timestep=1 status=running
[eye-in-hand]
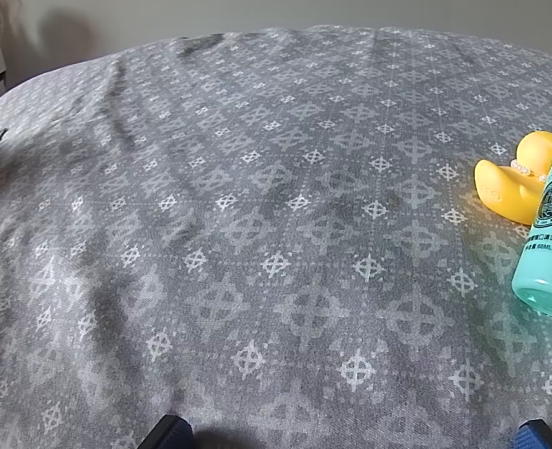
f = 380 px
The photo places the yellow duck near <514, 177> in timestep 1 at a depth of 18.0 cm.
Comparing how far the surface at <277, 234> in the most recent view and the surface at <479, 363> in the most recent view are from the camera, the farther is the surface at <277, 234> in the most recent view.
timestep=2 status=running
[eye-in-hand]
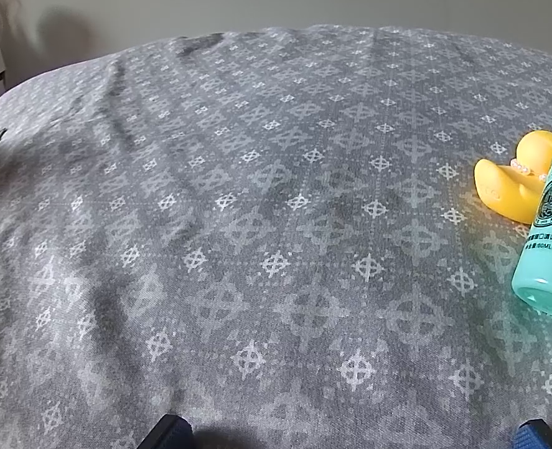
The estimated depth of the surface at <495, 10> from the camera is 78.2 cm.
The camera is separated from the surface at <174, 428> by 10.0 cm.
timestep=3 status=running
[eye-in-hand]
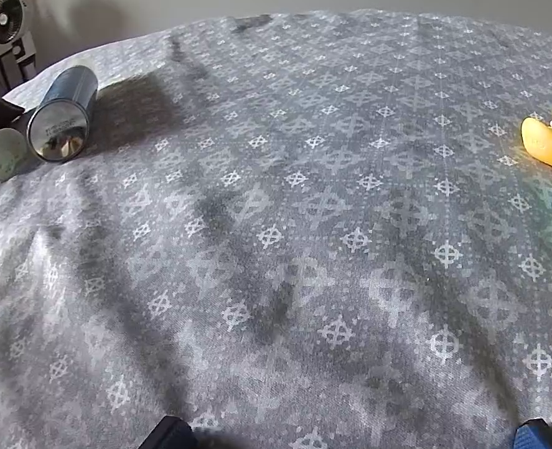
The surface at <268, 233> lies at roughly 20.3 cm from the camera.
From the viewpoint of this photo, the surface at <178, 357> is 15.7 cm away.
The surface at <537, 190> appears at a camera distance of 19.3 cm.
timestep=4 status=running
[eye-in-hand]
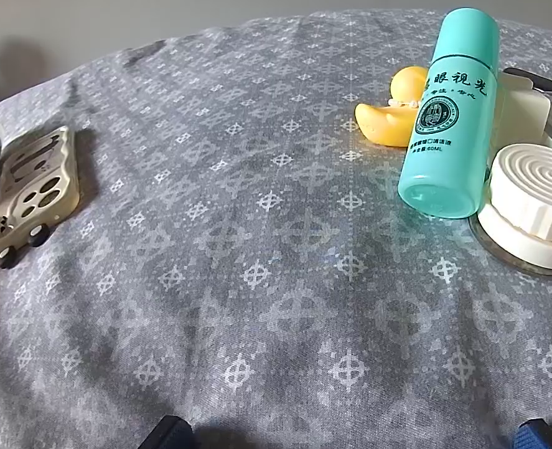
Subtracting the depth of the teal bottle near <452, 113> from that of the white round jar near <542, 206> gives -3.7 cm.
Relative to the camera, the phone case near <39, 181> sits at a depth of 27.3 cm.
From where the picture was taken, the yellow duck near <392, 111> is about 20.4 cm away.
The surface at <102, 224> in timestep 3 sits 24.0 cm from the camera.
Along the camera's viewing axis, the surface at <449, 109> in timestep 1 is 30.6 cm out.
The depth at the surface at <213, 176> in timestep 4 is 24.0 cm.
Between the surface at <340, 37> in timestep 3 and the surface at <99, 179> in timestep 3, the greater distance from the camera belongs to the surface at <340, 37> in timestep 3.
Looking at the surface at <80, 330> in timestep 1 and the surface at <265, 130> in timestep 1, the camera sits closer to the surface at <80, 330> in timestep 1.
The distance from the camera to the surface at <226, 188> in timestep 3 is 23.9 cm.
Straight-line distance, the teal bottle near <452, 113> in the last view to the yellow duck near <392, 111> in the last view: 4.9 cm.
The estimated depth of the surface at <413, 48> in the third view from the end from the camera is 34.1 cm.
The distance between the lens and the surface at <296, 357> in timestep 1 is 15.9 cm.
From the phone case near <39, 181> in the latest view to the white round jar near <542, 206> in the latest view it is 33.4 cm.
